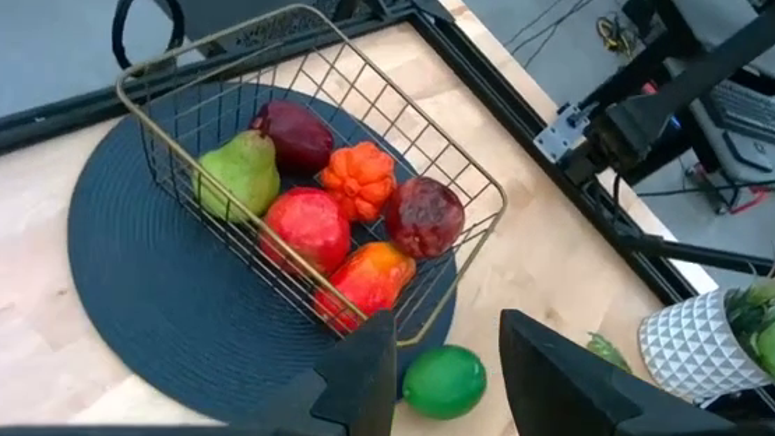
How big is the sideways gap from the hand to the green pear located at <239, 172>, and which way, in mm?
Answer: left 152 mm
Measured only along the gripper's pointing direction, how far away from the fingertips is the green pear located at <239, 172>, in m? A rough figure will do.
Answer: 0.28 m
